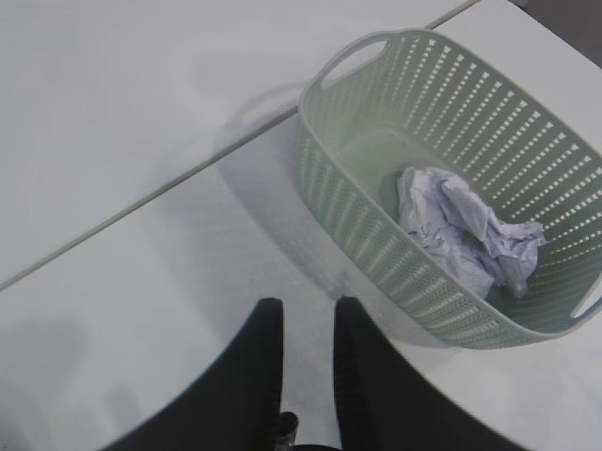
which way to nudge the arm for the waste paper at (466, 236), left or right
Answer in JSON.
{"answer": "right"}

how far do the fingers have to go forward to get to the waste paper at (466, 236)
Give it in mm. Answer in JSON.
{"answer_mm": 214}

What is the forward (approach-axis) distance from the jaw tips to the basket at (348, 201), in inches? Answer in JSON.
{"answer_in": 6.2}

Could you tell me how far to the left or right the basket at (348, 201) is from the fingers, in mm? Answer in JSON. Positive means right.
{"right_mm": 25}

